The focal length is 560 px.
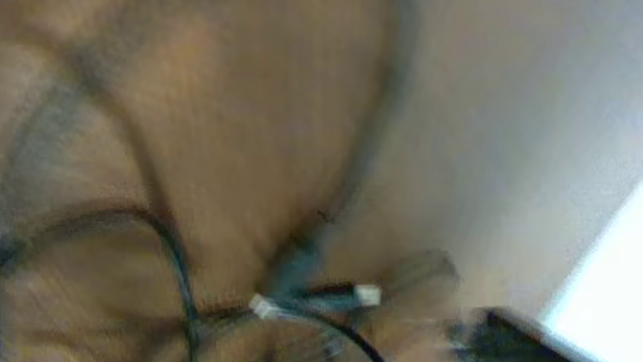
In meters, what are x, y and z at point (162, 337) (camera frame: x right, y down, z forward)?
(-0.053, 0.051, 0.182)

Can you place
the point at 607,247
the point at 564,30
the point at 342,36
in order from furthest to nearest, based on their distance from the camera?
the point at 607,247 > the point at 564,30 > the point at 342,36

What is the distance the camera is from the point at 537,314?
0.65 metres

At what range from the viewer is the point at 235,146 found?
138 millimetres

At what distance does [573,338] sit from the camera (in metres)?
0.77

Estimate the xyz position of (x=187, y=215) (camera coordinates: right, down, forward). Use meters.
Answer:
(-0.035, 0.009, 0.145)

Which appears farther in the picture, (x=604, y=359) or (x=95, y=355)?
(x=604, y=359)

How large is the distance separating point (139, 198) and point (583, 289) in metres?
0.69

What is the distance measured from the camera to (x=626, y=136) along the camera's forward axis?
36.0 cm

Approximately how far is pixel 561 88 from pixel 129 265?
0.625 ft

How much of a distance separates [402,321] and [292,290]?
0.471ft

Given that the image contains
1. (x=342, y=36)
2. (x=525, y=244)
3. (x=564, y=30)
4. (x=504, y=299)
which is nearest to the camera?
(x=342, y=36)

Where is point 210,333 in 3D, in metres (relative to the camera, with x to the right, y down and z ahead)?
(-0.041, 0.055, 0.202)

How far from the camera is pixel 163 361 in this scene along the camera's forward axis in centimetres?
19.4

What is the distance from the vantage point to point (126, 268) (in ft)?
0.47

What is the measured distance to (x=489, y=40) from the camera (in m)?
0.18

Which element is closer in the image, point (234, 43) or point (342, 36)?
point (234, 43)

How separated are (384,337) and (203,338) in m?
0.17

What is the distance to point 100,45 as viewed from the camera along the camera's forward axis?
9.4 cm

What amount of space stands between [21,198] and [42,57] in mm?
34

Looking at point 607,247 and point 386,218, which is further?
point 607,247

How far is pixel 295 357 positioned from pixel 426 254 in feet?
0.26

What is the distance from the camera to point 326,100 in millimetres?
148
